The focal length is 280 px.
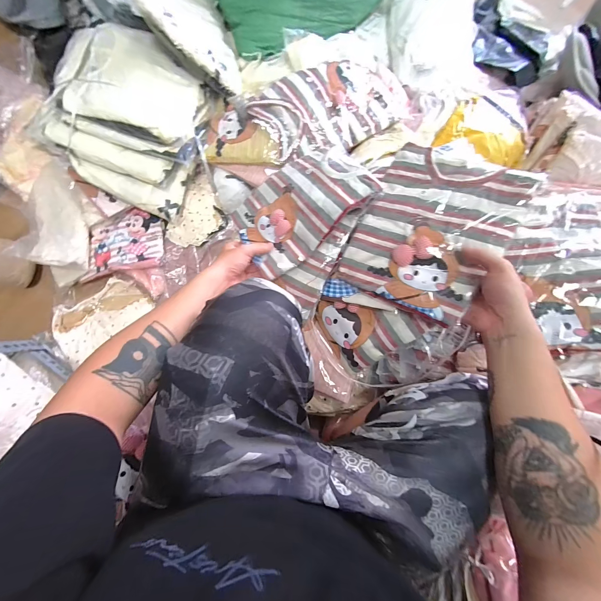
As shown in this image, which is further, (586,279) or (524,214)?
(586,279)

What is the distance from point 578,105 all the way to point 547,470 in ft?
2.56

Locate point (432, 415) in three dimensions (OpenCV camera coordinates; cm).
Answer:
(17.7, 15.4, 37.1)

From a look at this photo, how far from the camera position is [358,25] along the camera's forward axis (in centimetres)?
78.7

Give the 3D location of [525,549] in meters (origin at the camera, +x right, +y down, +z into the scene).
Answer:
(0.232, 0.256, 0.283)

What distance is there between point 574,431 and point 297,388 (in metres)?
0.29

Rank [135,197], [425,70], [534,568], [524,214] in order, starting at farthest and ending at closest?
[425,70], [135,197], [524,214], [534,568]

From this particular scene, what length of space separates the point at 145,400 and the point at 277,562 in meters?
0.23

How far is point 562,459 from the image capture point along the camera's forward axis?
27.5 centimetres

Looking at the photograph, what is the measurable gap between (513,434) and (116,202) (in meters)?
0.82

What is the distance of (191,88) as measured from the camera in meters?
0.63

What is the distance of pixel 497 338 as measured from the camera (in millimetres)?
350

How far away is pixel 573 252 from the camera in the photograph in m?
0.43

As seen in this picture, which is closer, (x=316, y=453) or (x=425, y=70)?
(x=316, y=453)

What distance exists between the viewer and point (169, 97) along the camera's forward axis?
603mm

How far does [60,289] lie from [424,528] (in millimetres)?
820

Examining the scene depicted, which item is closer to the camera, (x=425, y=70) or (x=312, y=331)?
(x=312, y=331)

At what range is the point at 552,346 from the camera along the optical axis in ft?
1.42

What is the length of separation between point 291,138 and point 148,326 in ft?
1.59

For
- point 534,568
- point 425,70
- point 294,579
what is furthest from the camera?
point 425,70

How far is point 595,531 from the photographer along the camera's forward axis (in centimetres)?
25.1

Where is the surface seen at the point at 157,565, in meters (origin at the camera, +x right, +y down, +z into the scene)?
(-0.097, 0.181, 0.188)

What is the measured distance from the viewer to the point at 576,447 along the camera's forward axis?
10.90 inches
